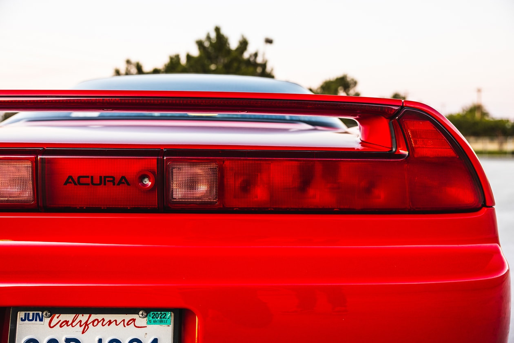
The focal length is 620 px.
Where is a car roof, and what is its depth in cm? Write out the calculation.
Position in the image: (194, 84)
Opposite edges: (79, 84), (309, 92)
Size in pixels = √((309 - 79)² + (92 - 84)²) = 230 px
Physical size ≈ 108.0 cm
Depth = focal length · physical size / size in pixels = 620 · 108.0 / 230 = 291.1 cm
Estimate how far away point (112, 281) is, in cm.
252.4
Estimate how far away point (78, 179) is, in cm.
254.7
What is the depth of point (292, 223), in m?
2.546
